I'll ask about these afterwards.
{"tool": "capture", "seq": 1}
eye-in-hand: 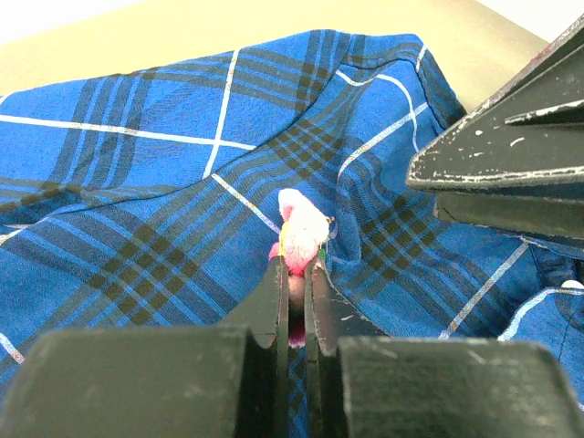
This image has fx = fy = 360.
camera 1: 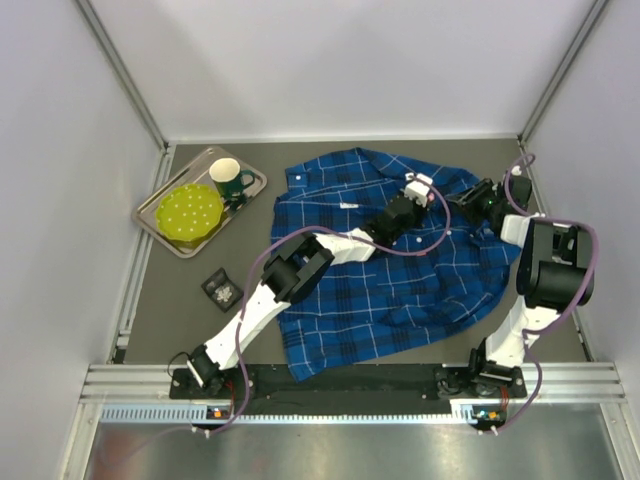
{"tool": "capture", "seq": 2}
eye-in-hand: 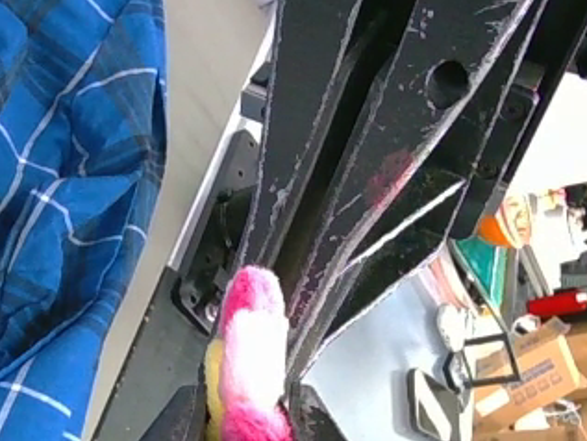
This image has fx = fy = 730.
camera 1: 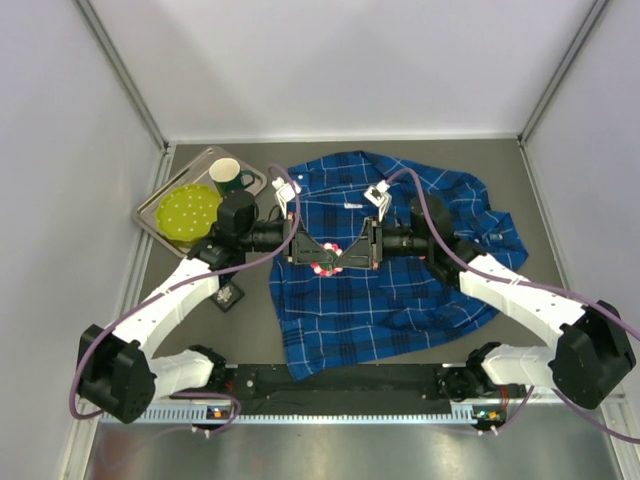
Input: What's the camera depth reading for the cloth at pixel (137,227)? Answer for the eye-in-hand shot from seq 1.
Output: 161 mm
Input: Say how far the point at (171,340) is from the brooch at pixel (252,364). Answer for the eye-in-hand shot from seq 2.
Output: 395 mm
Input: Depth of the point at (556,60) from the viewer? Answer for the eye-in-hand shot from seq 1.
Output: 108 mm
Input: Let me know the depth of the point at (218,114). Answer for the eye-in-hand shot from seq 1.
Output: 207 mm
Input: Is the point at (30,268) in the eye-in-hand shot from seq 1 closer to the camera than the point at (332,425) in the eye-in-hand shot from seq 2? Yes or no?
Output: no
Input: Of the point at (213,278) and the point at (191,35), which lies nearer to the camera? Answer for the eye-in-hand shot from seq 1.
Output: the point at (213,278)
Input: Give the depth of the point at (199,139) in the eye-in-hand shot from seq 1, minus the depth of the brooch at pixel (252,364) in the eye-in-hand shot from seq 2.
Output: 83 mm
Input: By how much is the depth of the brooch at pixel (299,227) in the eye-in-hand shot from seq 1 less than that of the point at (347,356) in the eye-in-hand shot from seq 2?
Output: 591 mm
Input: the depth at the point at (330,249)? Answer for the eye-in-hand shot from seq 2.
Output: 150 mm
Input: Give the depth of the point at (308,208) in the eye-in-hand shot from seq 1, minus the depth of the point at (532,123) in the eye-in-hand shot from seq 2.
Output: -44 mm
